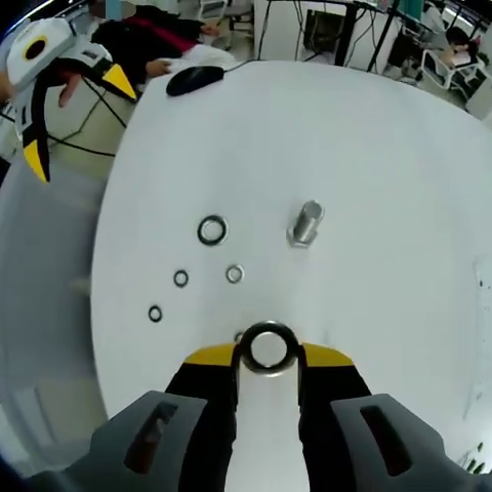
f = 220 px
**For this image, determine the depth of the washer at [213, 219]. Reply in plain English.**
The z-distance from the camera to the washer at [213, 219] is 240 millimeters.

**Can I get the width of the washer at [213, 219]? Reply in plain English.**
To fit around the washer at [213, 219], the fingers should spread 36 millimeters.

